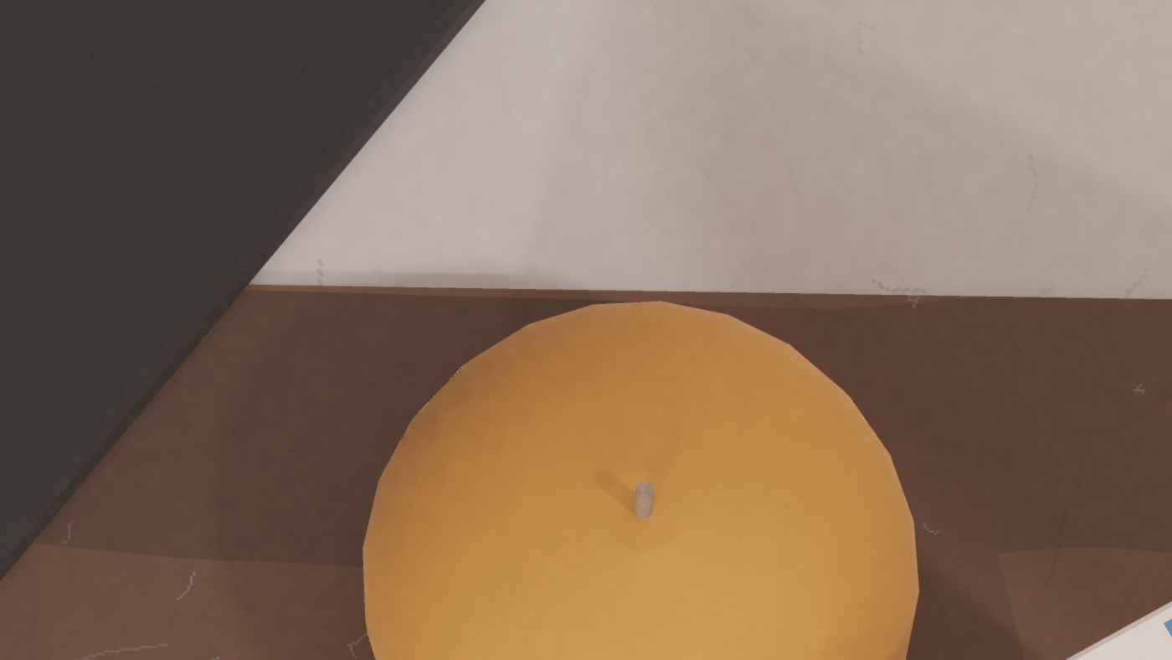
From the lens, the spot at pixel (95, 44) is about 77 cm away.
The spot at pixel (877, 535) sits 70 cm from the camera.
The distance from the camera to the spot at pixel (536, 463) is 69 cm.
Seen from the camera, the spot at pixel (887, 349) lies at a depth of 77 cm.
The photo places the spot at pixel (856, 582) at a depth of 69 cm.
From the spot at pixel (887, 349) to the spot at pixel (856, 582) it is 8 cm.
